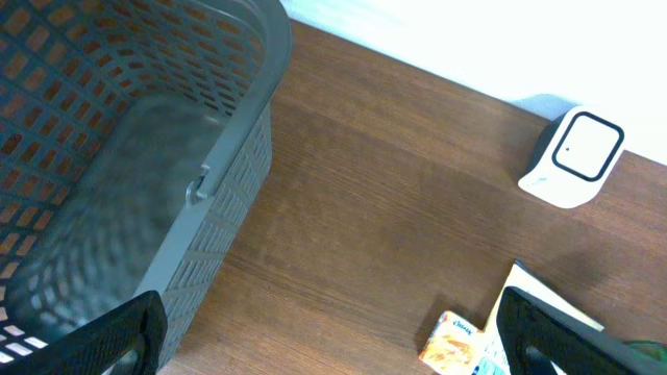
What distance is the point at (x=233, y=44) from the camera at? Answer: Close to 13.4 in.
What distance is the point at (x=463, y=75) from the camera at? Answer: Close to 22.3 in.
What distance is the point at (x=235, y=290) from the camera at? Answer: Close to 18.9 in.
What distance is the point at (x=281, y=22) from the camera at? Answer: Close to 10.3 in.
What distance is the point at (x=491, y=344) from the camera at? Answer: Close to 18.5 in.
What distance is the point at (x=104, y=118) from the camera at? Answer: Close to 18.8 in.
